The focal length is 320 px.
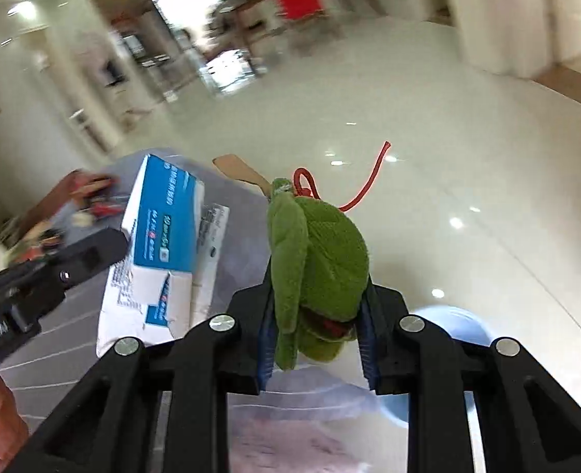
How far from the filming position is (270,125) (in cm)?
197.5

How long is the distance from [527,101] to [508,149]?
1.218ft

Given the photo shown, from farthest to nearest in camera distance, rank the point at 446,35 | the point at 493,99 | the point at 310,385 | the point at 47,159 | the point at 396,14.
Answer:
the point at 47,159 > the point at 396,14 > the point at 446,35 > the point at 493,99 > the point at 310,385

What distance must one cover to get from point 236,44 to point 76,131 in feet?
6.69

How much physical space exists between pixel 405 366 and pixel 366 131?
1.54 meters

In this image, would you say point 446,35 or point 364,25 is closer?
point 446,35

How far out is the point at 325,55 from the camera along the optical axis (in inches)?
95.53

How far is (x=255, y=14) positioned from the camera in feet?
12.61

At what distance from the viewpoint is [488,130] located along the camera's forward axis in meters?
1.09

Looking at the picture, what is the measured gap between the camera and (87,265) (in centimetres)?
12.5

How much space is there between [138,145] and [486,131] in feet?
11.05

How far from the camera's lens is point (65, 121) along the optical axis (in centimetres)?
270.9

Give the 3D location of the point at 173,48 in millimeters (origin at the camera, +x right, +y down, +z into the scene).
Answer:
(-1963, -2905, 4249)

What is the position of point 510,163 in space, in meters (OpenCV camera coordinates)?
(0.807, -0.238, 0.949)

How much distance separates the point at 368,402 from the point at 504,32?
1.61 metres

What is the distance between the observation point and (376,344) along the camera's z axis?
7.6 centimetres

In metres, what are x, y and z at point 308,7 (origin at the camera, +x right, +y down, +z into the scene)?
(0.121, -1.986, 2.280)

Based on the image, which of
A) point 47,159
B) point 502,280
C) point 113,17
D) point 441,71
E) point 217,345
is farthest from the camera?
point 113,17

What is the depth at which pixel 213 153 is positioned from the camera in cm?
209.7

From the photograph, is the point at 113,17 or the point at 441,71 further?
the point at 113,17

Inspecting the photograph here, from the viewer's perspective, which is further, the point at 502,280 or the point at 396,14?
the point at 396,14

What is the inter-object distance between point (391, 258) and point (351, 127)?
2.760ft

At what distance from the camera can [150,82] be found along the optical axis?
13.597ft
